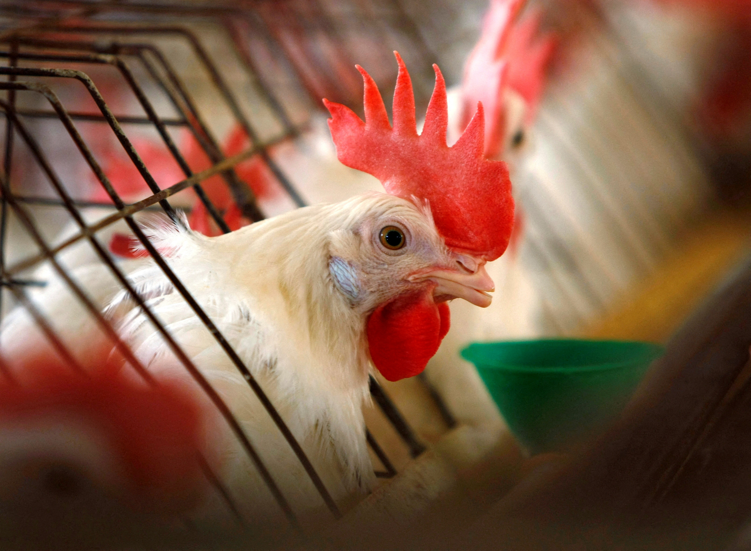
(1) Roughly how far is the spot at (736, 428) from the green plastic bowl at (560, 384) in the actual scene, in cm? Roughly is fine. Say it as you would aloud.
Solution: nine centimetres
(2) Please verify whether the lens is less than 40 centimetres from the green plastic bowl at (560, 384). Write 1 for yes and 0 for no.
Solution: 1
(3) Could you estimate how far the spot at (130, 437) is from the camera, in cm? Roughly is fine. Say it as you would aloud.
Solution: twenty-two centimetres
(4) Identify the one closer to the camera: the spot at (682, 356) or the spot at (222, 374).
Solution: the spot at (682, 356)
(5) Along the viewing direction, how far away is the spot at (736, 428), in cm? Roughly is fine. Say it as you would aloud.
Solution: twenty-two centimetres
